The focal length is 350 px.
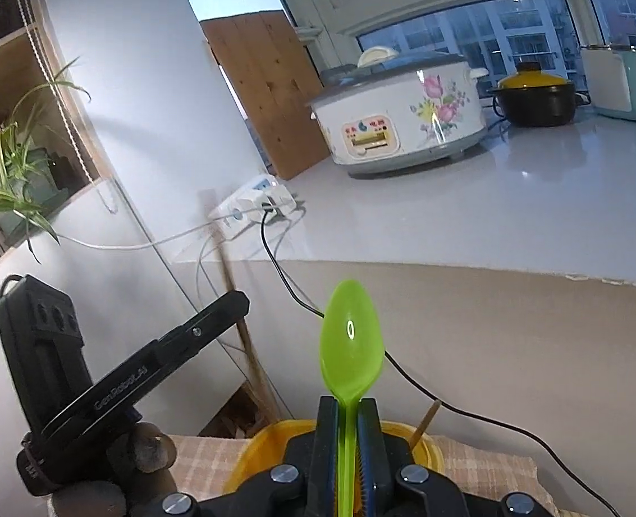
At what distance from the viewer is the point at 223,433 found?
0.71 meters

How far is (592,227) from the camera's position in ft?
0.68

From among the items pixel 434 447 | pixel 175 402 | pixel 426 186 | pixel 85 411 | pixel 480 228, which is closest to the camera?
pixel 85 411

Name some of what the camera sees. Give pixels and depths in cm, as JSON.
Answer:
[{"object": "checked cloth", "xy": [484, 473], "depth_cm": 25.5}, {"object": "green spoon", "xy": [350, 344], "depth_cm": 12.6}]

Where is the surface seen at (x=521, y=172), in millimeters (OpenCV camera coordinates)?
(234, -111, 348)

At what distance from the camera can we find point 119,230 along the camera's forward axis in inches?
21.09

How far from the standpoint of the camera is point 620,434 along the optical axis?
18.7 cm

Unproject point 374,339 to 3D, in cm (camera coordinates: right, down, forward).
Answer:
(2.1, 3.0, 12.7)

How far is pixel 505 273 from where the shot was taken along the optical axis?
8.33 inches

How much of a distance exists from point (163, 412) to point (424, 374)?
1.720 feet

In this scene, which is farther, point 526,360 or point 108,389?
point 526,360

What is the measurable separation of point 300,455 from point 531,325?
209 mm

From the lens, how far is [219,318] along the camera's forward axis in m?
0.19

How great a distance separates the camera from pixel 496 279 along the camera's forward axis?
0.22m

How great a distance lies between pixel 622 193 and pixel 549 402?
212mm

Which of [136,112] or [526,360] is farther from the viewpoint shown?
[136,112]

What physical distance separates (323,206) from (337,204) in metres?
0.02

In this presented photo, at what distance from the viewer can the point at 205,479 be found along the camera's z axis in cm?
36.5
